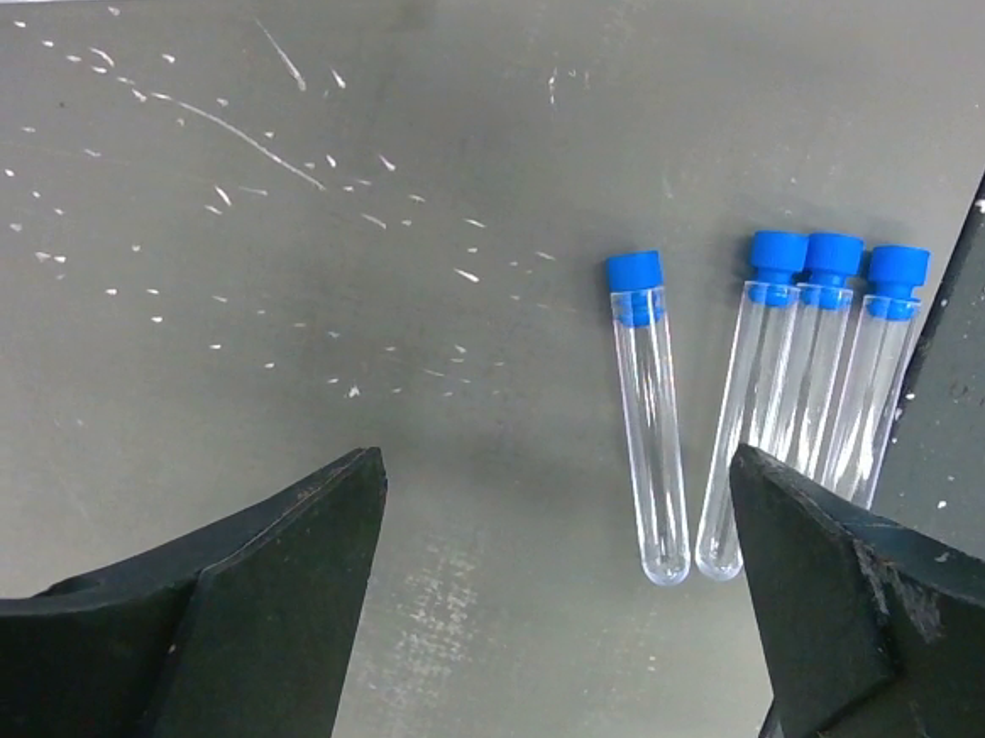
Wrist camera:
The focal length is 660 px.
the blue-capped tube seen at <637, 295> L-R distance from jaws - right 0.8 in
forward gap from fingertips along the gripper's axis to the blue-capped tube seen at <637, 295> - 1.4 in
